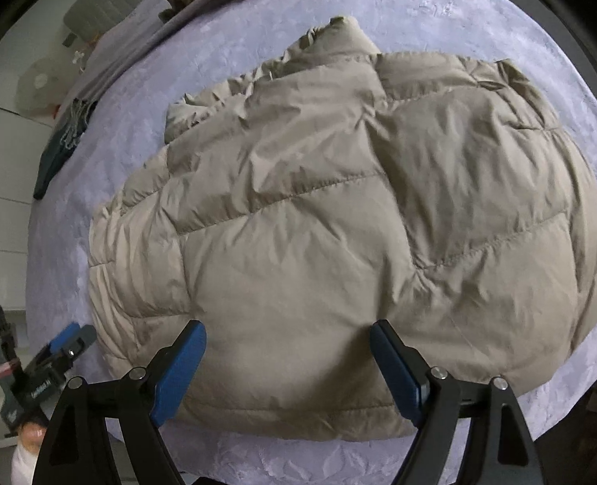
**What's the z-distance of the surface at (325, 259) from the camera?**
around 5 inches

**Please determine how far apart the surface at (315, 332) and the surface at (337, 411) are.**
around 2 inches

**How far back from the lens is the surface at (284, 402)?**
around 5 inches

